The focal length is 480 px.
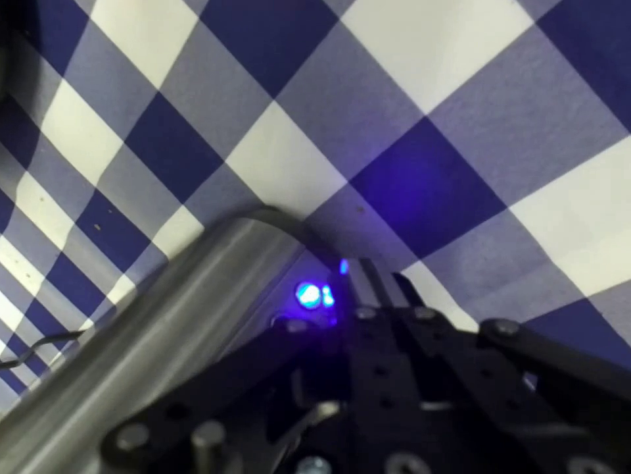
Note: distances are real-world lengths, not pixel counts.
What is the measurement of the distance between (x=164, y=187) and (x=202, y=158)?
0.035 metres

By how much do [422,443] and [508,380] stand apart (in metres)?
0.031

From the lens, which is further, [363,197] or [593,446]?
[363,197]

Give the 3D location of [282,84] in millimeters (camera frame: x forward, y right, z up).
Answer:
(190, -13, 60)

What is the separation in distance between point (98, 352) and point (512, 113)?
15.8cm

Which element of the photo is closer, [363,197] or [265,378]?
[265,378]

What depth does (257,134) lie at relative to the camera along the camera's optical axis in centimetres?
20.6

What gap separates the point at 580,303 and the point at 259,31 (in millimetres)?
157

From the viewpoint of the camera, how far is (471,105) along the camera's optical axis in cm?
16.6

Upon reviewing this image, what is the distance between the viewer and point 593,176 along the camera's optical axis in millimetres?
163

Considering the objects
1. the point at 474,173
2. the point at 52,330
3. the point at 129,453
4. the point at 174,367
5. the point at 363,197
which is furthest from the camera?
the point at 52,330

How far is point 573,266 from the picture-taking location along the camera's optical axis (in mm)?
181

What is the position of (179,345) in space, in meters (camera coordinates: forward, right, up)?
(0.159, -0.046, -0.036)

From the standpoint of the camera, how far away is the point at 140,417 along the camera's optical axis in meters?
0.086

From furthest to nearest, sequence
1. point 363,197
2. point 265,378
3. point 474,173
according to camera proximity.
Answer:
1. point 363,197
2. point 474,173
3. point 265,378

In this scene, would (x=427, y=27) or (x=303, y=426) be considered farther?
(x=427, y=27)

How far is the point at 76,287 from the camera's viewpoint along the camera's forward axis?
1.096 ft

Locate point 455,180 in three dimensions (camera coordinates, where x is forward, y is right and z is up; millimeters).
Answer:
(182, 51, 21)

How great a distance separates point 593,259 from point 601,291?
0.014 meters

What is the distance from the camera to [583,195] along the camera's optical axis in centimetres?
16.7

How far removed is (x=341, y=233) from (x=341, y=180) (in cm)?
2.6

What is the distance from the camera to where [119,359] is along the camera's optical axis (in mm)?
152

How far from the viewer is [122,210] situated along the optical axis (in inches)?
10.61
